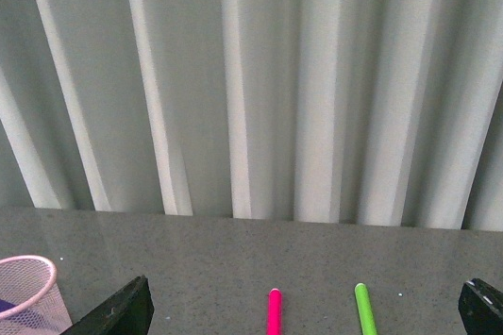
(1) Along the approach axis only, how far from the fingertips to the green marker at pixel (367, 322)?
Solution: 9.0 in ahead.
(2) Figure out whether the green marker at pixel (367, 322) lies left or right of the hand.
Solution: Right, that's it.
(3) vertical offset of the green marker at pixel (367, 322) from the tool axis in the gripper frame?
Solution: Move 10.3 in down.
